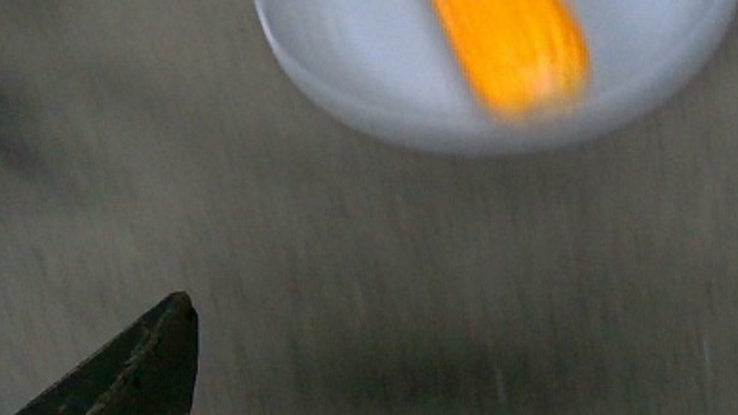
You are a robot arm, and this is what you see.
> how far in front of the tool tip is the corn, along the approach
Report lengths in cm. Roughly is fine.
21
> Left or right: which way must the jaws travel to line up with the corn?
right
